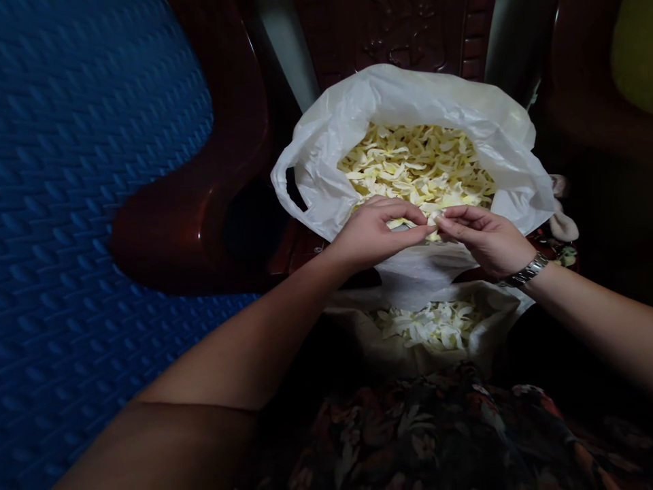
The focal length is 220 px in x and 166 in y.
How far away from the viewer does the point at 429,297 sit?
415 mm

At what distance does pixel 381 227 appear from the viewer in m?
0.218

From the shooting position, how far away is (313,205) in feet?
1.567

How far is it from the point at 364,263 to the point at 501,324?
39.6 centimetres

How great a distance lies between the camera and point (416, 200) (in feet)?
1.480

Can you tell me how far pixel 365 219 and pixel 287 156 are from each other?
0.251m

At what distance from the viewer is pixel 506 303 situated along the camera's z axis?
14.37 inches

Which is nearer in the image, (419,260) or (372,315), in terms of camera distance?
(419,260)

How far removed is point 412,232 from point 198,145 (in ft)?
1.644

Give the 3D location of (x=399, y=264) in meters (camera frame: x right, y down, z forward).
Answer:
(0.139, 0.052, 0.404)

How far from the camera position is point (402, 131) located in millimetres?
467

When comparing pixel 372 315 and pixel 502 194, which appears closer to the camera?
pixel 502 194

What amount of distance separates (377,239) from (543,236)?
1.388 feet

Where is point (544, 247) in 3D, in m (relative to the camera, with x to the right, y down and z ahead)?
(0.437, 0.008, 0.338)

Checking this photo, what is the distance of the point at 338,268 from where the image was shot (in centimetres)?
22.4

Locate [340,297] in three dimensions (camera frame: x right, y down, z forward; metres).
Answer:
(0.034, 0.167, 0.533)

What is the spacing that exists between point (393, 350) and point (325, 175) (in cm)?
47.0

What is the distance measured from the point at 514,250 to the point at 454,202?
264 mm

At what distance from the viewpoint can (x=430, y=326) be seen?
0.427 metres

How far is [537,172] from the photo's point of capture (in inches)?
10.27
